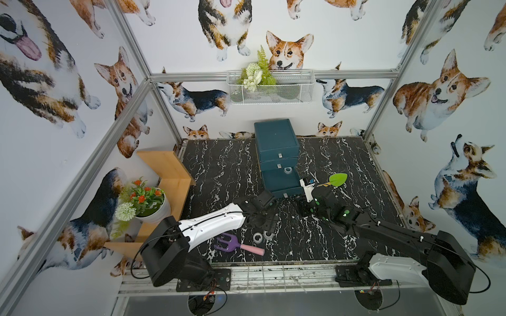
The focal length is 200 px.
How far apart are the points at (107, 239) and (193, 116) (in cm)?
70.2
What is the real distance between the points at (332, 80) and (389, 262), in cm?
81.2
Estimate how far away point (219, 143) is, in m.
1.24
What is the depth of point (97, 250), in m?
0.64
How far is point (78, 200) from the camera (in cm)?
54.1
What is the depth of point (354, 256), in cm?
80.6
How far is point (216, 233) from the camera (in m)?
0.53
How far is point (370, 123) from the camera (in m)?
1.19
